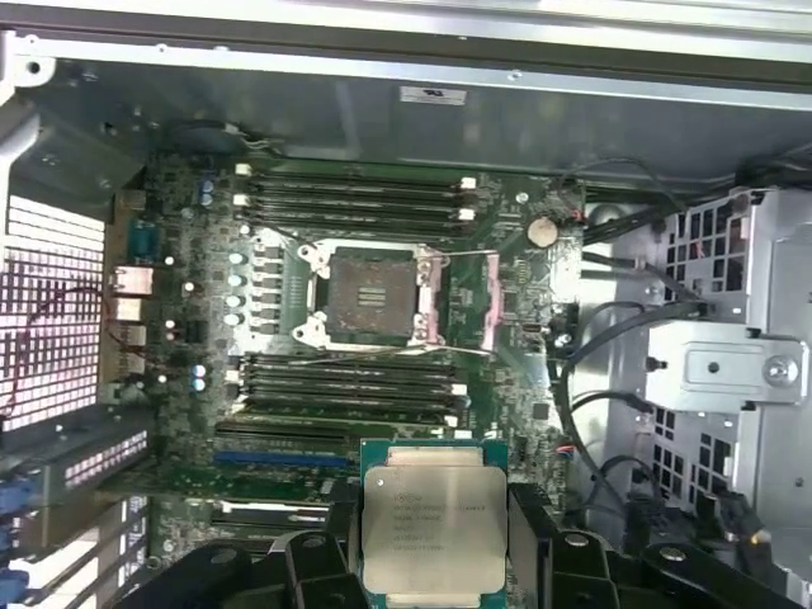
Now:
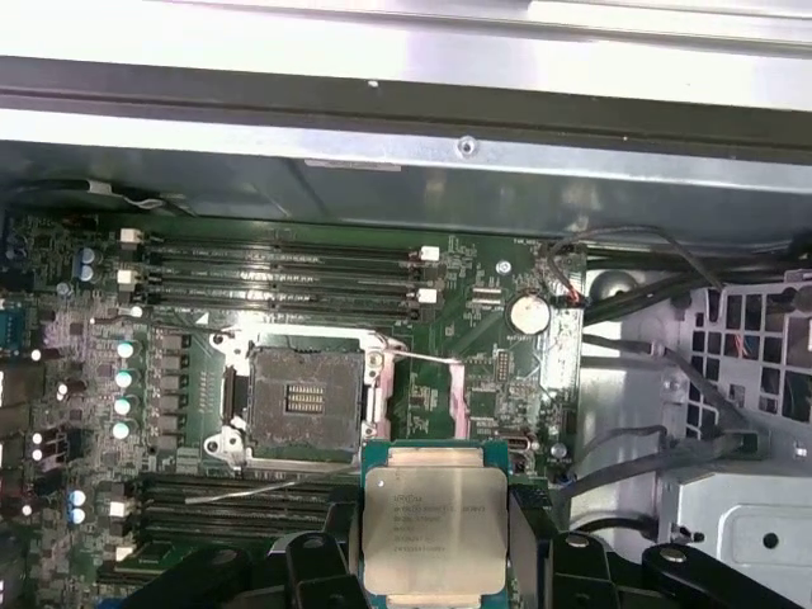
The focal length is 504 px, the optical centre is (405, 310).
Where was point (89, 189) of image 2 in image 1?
[224, 129]
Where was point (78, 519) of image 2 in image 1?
[199, 387]
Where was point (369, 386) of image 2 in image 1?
[421, 286]
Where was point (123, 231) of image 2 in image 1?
[238, 166]
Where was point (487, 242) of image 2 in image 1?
[510, 179]
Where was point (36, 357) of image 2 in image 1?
[169, 262]
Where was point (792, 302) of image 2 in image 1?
[732, 209]
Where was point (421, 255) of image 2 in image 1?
[462, 185]
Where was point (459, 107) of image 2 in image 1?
[512, 52]
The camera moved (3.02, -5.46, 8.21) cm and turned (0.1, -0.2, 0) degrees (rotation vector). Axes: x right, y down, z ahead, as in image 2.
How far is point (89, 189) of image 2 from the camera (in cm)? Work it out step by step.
Match in image 1: (224, 129)
Lens distortion: small
Without the rotation = (224, 129) rotated by (-0.1, 0.2, 0) degrees = (226, 130)
Disparity in x = 226 - 89 = 137 px
Pixels from centre = 226 - 405 = -179 px
Depth = (focal length * move right - pixels from centre * move ahead) / disparity = (504 * 3.02 - (-179) * 8.21) / 137 = (1522.08 - (-1469.59)) / 137 = 2991.67 / 137 = 21.8 cm
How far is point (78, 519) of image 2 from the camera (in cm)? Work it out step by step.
Match in image 1: (199, 387)
Lens distortion: small
Without the rotation = (199, 387) rotated by (-0.1, 0.2, 0) degrees = (201, 388)
Disparity in y = 388 - 519 = -131 px
Pixels from centre = 388 - 310 = 78 px
Depth = (focal length * move down - pixels from centre * move ahead) / disparity = (504 * (-5.46) - 78 * 8.21) / (-131) = (-2751.84 - 640.38) / (-131) = -3392.22 / (-131) = 25.9 cm
